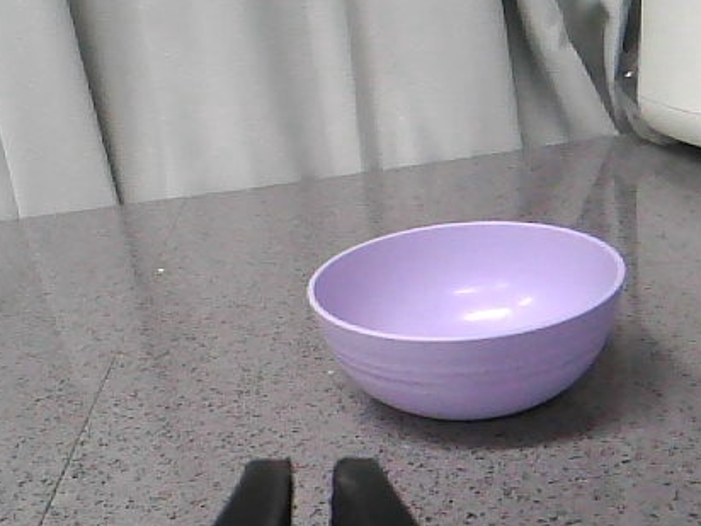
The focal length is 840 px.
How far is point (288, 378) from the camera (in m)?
0.421
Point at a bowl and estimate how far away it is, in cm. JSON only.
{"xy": [456, 320], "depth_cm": 41.3}
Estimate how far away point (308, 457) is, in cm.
35.3
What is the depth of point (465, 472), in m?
0.330
